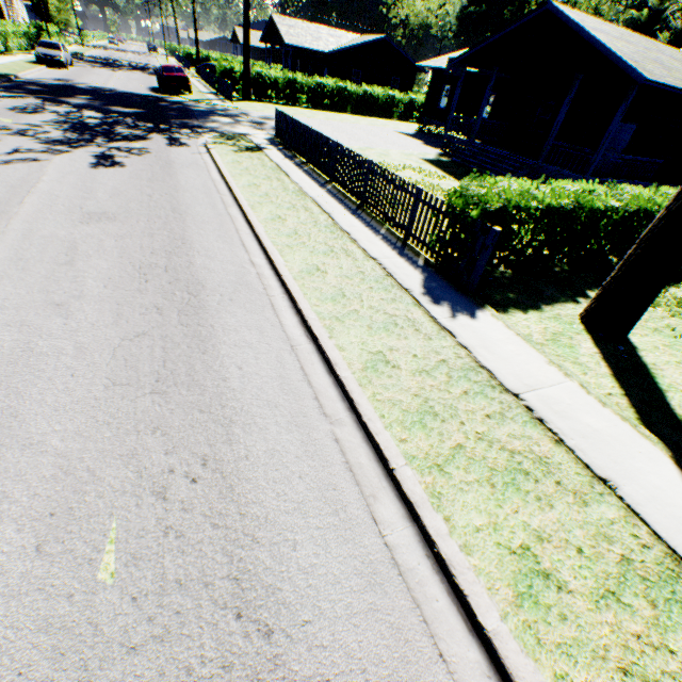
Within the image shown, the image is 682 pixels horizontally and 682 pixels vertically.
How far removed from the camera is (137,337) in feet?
14.6

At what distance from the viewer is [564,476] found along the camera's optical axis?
3.59 meters

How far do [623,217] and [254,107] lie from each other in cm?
2724

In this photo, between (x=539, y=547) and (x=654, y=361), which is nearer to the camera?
(x=539, y=547)

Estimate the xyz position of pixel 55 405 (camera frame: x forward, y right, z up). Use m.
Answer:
(3.48, -2.91, -0.66)

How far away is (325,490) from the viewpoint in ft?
10.5

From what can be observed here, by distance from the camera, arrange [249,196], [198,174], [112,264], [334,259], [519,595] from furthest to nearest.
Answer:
[198,174], [249,196], [334,259], [112,264], [519,595]

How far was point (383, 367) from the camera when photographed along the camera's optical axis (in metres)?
4.54

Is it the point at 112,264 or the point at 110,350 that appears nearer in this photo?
the point at 110,350

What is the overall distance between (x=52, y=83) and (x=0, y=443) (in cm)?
2805

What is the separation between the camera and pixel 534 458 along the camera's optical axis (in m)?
3.72

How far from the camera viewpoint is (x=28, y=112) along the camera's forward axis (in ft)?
44.7

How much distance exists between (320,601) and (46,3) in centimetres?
7240

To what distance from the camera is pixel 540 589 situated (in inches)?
107

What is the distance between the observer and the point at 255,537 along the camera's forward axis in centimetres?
281

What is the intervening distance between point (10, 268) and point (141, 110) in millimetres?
17490

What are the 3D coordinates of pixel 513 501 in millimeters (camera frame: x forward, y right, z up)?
(3281, 1656, -1543)

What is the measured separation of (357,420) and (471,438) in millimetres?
1286

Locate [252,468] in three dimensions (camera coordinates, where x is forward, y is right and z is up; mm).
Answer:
(3273, -854, -1222)

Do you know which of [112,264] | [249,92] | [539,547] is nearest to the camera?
[539,547]

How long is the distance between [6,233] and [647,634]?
9.77 m

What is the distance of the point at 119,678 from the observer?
6.83ft

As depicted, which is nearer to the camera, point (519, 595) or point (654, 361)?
point (519, 595)
